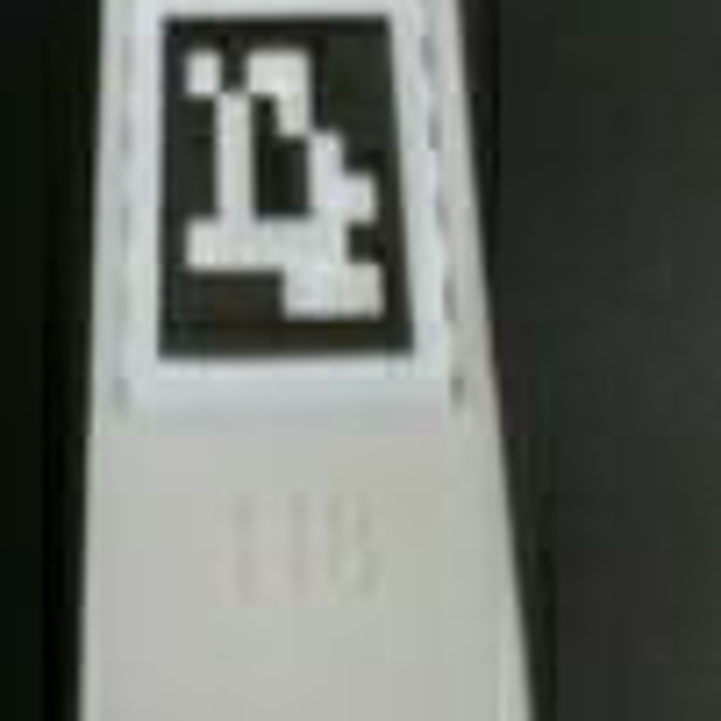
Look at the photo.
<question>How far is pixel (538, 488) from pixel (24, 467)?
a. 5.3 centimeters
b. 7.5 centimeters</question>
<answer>a. 5.3 centimeters</answer>
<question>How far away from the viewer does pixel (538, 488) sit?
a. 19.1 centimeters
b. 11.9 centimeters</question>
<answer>b. 11.9 centimeters</answer>
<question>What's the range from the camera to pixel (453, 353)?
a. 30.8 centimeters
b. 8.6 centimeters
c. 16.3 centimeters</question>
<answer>b. 8.6 centimeters</answer>
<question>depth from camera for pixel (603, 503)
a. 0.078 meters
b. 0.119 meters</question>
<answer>b. 0.119 meters</answer>
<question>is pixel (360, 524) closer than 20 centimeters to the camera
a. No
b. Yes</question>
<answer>b. Yes</answer>
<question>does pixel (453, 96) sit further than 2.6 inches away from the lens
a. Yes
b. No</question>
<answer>a. Yes</answer>
